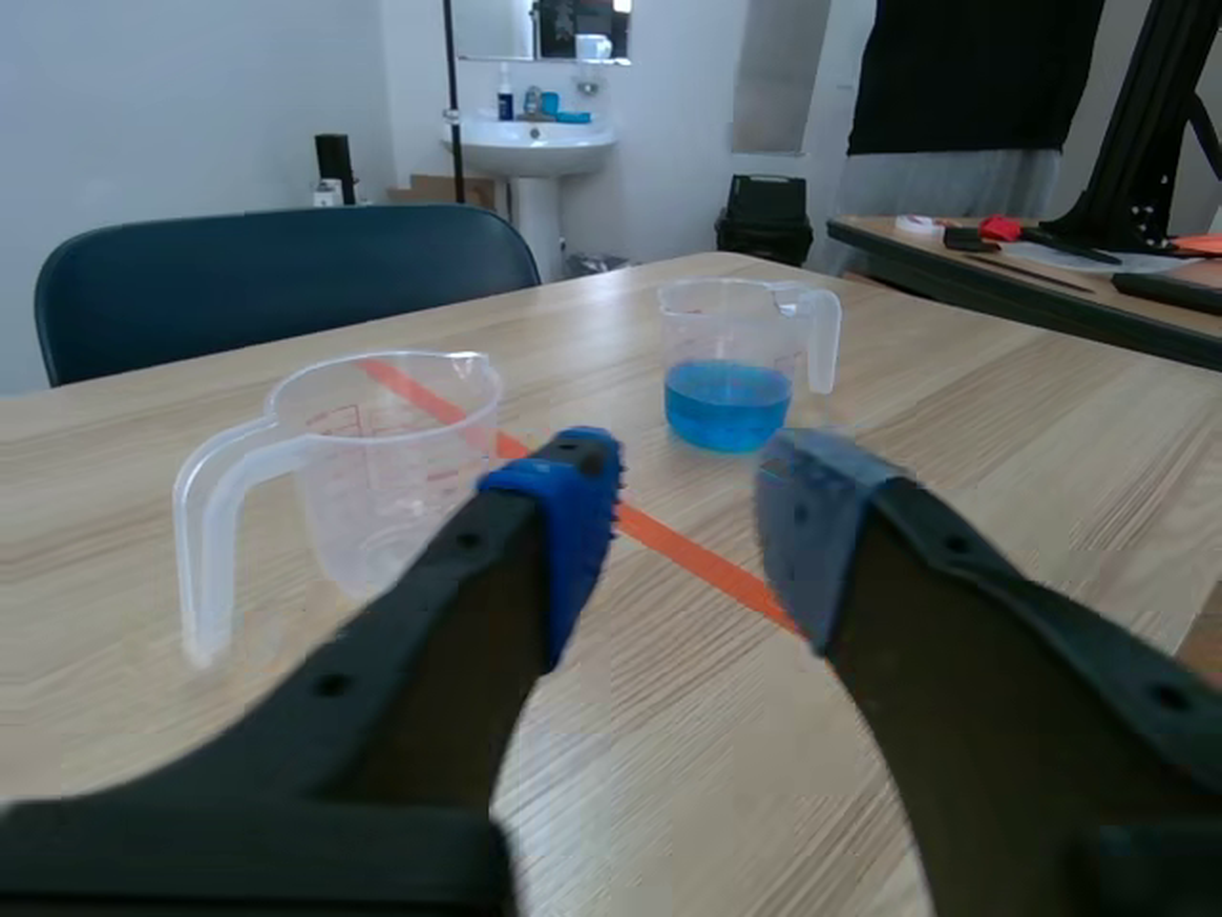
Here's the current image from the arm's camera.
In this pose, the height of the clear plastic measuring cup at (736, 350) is 86 millimetres.
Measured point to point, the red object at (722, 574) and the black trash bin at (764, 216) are 2219 millimetres apart.
